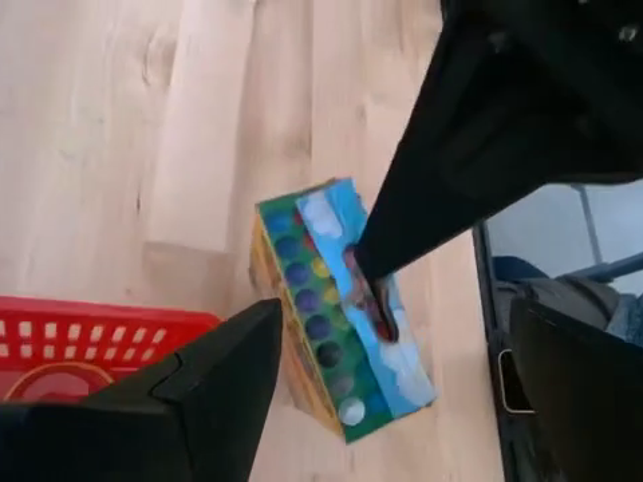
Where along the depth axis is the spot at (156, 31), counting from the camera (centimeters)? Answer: Approx. 26.6 cm
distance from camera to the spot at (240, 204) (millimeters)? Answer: Approx. 256 mm
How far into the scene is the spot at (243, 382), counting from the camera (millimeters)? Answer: Approx. 81 mm
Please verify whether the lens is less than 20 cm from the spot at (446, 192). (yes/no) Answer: Yes
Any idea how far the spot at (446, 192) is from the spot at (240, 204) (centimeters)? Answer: Approx. 16.6 cm
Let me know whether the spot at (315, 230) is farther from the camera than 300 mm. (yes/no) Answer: No
